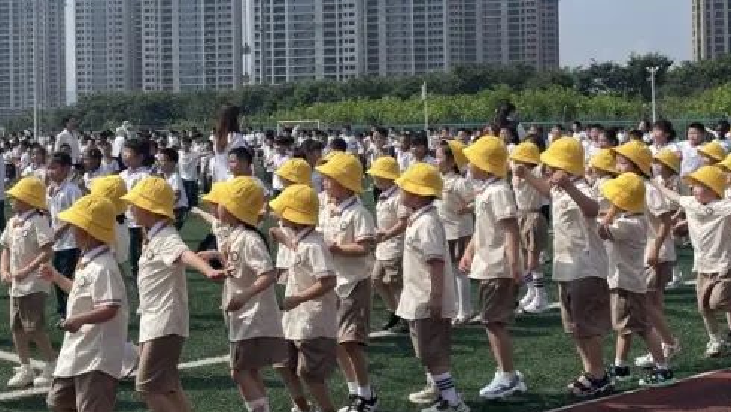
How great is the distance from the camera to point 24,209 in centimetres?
901

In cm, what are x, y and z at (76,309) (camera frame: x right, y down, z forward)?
(-163, 59, 659)

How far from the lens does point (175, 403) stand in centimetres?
710

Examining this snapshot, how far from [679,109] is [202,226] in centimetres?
3137

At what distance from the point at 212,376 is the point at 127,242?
866 centimetres

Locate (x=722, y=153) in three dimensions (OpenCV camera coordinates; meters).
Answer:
(3.69, -0.57, 12.86)

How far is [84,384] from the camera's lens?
6.41 m

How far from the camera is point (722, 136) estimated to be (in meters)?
20.7

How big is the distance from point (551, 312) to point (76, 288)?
731cm

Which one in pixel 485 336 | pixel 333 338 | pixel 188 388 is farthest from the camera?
pixel 485 336

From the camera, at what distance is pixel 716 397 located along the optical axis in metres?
8.94

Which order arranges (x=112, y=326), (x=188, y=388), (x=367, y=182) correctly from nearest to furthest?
1. (x=112, y=326)
2. (x=188, y=388)
3. (x=367, y=182)

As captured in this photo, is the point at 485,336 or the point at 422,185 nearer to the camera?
the point at 422,185

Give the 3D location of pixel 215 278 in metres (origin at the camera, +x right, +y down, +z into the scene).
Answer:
(-0.92, 0.44, 7.21)

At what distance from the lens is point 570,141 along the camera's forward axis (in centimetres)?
895

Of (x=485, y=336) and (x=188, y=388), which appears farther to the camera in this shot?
(x=485, y=336)

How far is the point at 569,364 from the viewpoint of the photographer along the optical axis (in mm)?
10169

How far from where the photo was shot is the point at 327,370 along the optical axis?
777 centimetres

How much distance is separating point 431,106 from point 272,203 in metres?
43.4

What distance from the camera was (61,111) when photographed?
6720 cm

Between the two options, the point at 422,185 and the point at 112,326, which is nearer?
the point at 112,326

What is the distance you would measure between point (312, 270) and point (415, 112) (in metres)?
45.3

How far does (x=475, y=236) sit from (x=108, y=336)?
3.58 m
